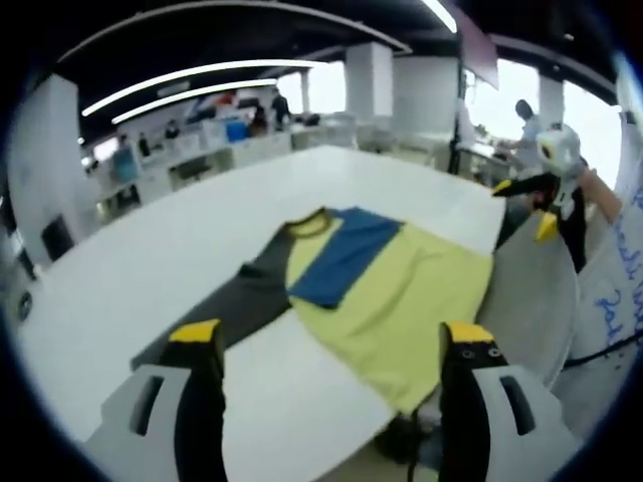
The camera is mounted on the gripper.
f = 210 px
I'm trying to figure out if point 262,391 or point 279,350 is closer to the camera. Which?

Point 262,391

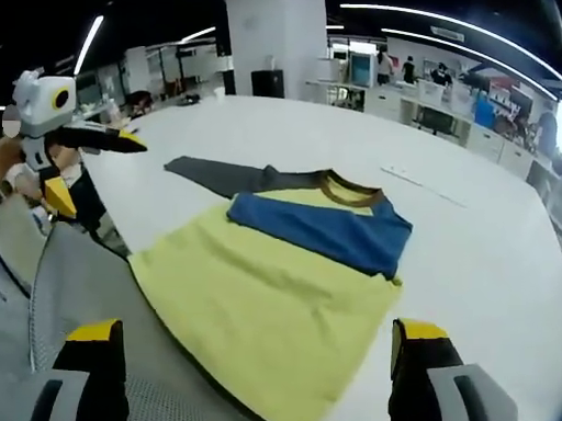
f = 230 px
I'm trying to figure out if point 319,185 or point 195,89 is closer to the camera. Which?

Point 319,185

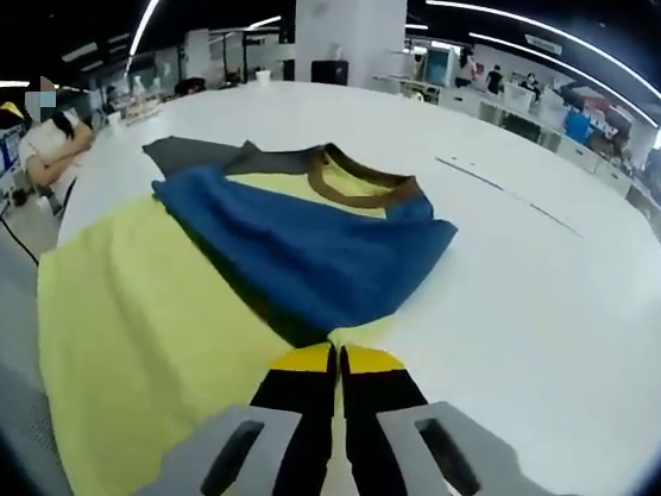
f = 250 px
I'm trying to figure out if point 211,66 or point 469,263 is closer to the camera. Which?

Point 469,263

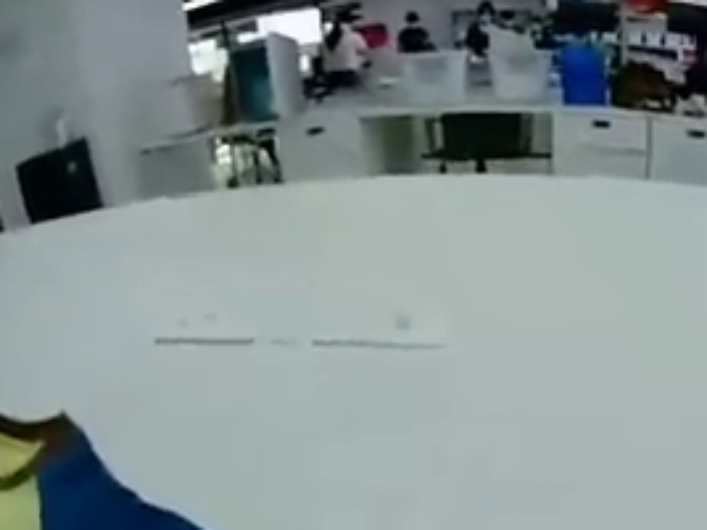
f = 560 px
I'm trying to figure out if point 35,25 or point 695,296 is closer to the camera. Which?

Point 695,296

